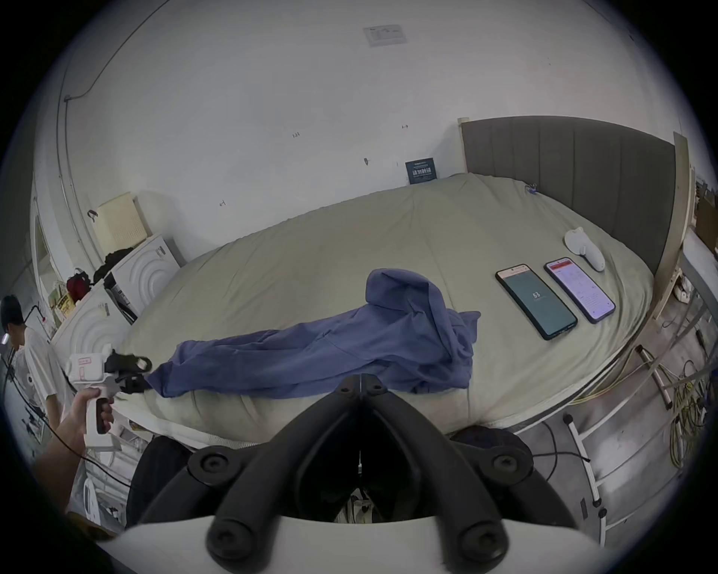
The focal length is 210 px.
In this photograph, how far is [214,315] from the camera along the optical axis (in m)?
0.51

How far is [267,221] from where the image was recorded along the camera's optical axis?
4.184 feet

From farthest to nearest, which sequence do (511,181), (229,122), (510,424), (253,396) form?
(229,122) > (511,181) > (253,396) > (510,424)

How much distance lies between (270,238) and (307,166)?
515 mm

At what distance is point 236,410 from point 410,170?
1345mm

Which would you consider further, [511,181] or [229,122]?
[229,122]

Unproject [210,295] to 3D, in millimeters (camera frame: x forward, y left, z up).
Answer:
(625, 517, -28)

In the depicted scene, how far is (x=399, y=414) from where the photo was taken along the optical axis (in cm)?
7.1

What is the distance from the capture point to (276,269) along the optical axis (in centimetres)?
61.2

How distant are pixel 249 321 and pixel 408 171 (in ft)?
3.85

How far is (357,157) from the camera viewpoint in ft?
3.55

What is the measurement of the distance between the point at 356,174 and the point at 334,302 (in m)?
1.00

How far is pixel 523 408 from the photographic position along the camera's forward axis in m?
0.17

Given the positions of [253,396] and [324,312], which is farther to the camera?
[324,312]

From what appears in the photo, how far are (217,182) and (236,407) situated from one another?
1417mm

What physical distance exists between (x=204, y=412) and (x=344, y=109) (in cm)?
138.8

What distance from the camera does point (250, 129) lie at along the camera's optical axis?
92.9 centimetres

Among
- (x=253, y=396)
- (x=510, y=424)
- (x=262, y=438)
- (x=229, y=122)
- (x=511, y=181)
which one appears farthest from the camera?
(x=229, y=122)

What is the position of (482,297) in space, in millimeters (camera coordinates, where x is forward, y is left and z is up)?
(319, -208, -17)

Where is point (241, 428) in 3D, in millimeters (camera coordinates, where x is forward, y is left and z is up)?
(245, 180, -216)

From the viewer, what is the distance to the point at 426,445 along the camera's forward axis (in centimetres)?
5.3

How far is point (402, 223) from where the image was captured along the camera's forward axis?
0.62 m

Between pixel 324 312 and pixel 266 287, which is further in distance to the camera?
pixel 266 287
